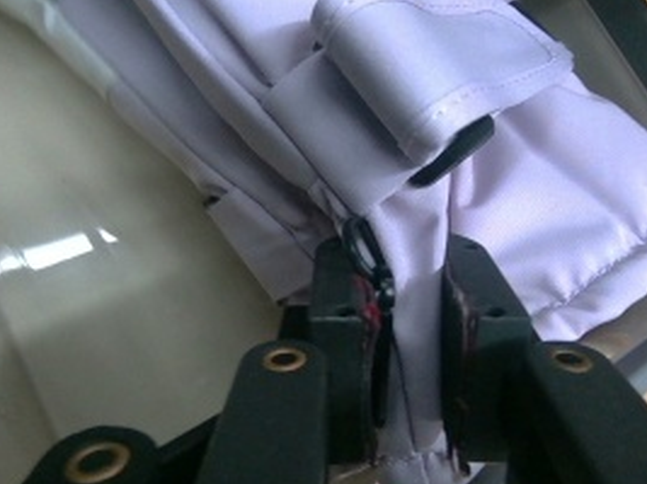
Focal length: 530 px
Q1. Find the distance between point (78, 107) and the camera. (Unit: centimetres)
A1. Roughly 17.9 centimetres from the viewpoint.

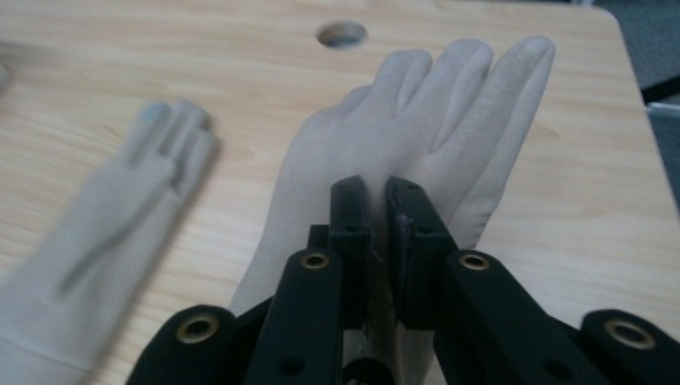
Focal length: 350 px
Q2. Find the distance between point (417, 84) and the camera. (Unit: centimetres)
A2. Roughly 13.3 centimetres from the viewpoint.

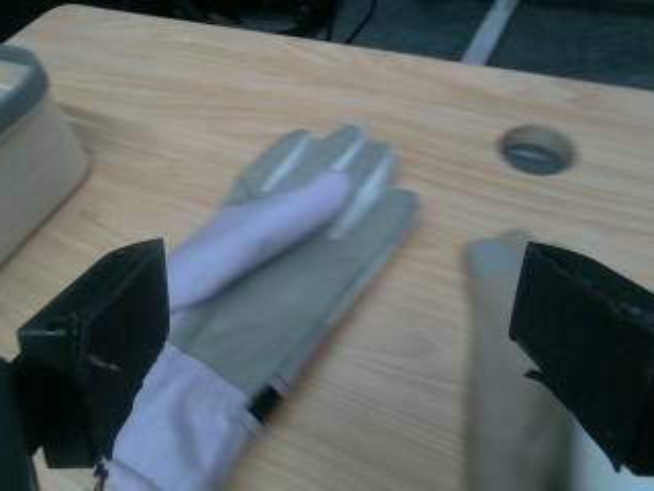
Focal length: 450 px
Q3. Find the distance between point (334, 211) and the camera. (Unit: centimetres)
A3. Roughly 23.4 centimetres from the viewpoint.

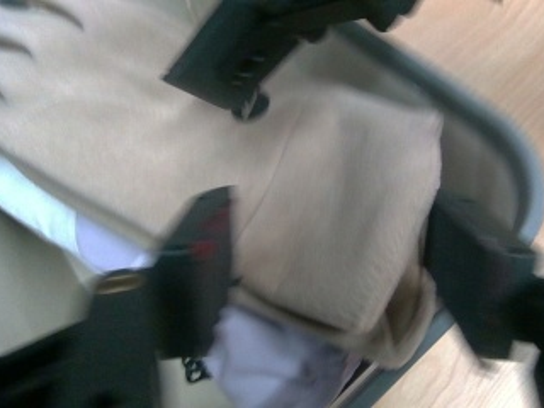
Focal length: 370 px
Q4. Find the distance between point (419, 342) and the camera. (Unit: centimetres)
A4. Roughly 9.9 centimetres from the viewpoint.

